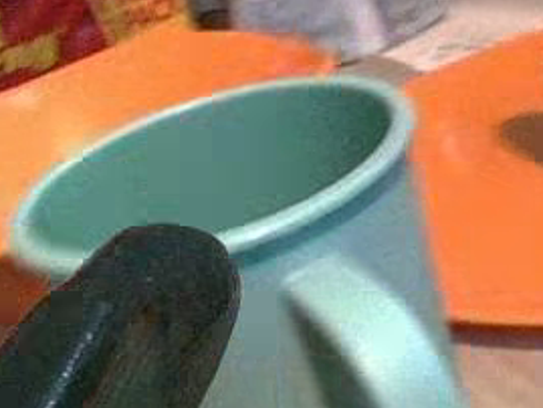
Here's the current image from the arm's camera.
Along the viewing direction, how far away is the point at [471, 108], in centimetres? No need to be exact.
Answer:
33
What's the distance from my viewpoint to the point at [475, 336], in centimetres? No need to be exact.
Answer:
21
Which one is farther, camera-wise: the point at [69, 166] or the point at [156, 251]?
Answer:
point at [69, 166]
